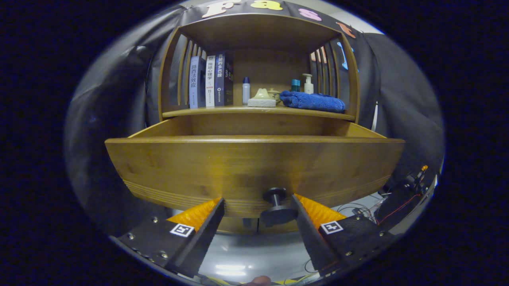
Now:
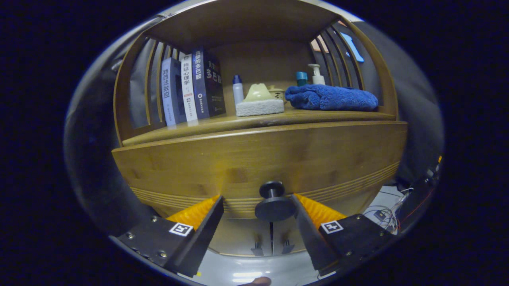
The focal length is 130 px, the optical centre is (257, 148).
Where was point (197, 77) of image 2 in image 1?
[218, 75]
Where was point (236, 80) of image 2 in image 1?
[245, 80]
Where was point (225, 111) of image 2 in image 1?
[233, 102]
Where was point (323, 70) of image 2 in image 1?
[314, 78]
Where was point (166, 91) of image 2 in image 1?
[193, 82]
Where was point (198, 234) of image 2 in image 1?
on the gripper
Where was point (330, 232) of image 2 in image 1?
on the gripper
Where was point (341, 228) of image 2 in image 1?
on the gripper
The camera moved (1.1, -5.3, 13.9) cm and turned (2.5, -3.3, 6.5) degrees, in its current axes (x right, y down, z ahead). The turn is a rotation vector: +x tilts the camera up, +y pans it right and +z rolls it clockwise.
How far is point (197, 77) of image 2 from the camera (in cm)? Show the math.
Same point in image 1: (218, 75)
Lens distortion: too large to triangulate
Depth by eye ≈ 27.6 cm
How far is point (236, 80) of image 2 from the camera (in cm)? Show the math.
Same point in image 1: (245, 80)
Lens distortion: too large to triangulate
Depth by eye ≈ 35.0 cm
